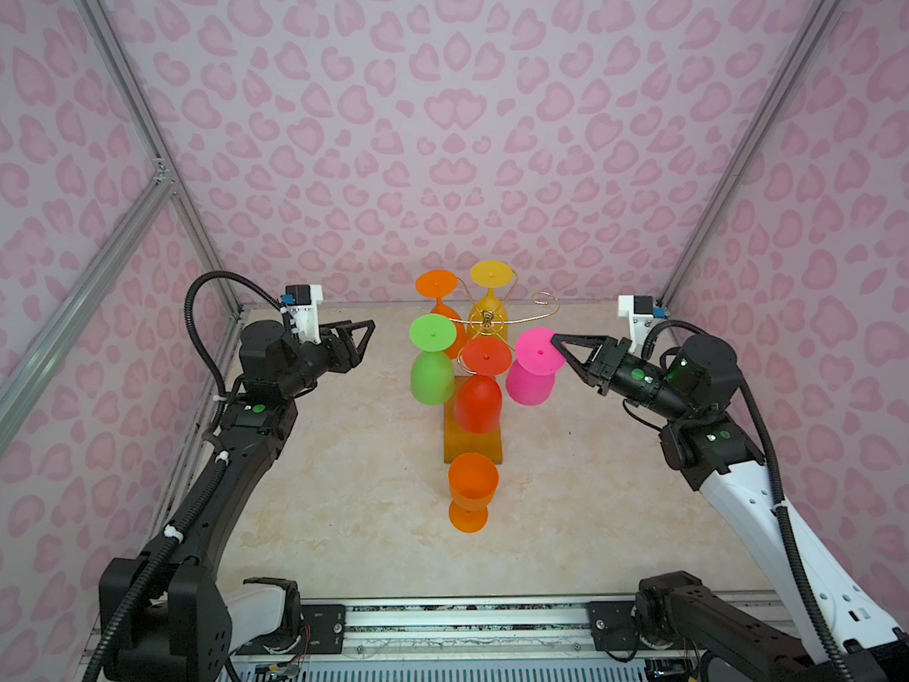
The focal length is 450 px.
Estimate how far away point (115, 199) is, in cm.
81.6
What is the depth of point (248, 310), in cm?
123.8
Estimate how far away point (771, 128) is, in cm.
87.0
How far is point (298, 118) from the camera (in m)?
0.893
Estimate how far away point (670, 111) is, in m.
0.887
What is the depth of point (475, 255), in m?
1.149
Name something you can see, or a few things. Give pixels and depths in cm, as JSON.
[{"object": "aluminium base rail front", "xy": [557, 629], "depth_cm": 76.4}]
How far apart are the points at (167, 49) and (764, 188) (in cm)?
116.1
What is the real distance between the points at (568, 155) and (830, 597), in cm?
83.1
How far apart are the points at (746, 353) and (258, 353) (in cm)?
99.0
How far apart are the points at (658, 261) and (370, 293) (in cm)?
76.2
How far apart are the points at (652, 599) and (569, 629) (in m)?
0.166
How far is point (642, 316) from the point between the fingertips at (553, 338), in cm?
12.4
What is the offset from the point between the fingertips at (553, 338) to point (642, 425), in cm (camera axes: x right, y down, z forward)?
10.1, 11.8, -6.4
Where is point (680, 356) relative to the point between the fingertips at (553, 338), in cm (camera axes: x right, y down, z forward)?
11.3, 2.2, -13.6
